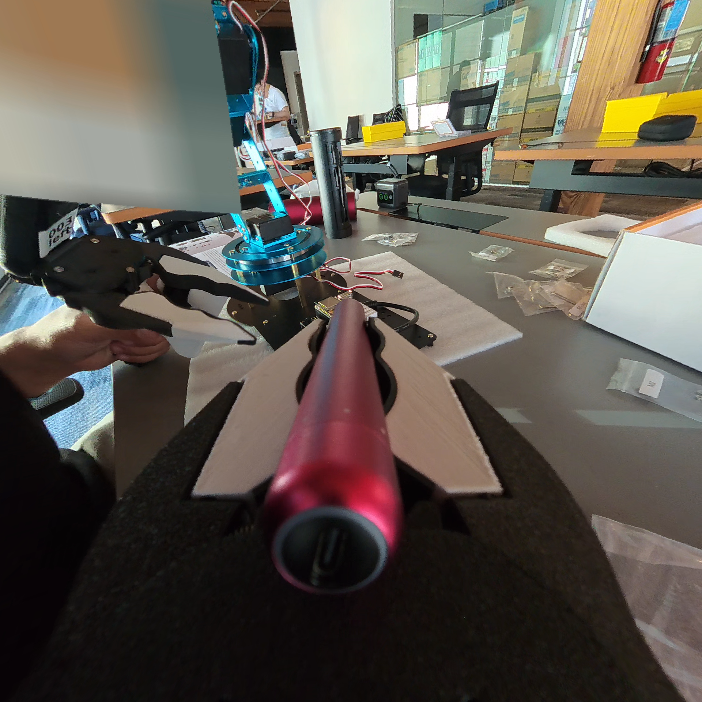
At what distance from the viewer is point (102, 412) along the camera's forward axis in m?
1.32

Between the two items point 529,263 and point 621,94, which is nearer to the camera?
point 529,263

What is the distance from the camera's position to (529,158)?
1099 millimetres

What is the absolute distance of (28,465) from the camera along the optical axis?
8.11 inches

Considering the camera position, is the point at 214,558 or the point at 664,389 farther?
the point at 664,389

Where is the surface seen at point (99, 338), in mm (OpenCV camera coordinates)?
(-221, -11, 259)

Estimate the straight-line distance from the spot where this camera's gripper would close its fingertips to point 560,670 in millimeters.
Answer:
130

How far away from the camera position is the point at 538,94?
3.30m

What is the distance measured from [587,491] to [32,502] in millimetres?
351

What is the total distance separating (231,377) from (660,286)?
0.36 m

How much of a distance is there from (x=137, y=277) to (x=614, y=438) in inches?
14.91

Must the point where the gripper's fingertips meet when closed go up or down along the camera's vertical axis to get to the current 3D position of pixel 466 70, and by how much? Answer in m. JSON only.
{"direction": "up", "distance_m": 3.597}

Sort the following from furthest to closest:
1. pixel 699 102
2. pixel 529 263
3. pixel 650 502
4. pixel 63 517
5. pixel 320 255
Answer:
pixel 699 102 > pixel 529 263 > pixel 320 255 > pixel 63 517 > pixel 650 502

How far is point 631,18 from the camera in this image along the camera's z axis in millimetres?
1588

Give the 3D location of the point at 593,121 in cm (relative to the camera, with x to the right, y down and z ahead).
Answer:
(154.2, -146.1, 187.5)

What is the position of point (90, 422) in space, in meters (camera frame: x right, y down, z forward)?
(-1.127, 0.309, 1.274)

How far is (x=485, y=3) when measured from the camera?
3.50 metres

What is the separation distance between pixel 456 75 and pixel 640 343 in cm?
529.1

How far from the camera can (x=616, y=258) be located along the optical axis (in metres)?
0.25

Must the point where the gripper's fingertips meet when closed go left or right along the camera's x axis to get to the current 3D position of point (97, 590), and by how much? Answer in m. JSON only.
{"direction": "left", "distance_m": 0.041}

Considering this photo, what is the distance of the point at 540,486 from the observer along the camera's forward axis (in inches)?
2.51

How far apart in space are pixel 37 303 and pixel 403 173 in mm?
3117

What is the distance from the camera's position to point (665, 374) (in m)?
0.22

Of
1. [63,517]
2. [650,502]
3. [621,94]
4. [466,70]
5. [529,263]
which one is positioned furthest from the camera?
[466,70]

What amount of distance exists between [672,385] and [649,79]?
8.707 ft

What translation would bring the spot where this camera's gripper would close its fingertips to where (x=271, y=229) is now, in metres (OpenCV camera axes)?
(-0.087, -0.119, 0.174)
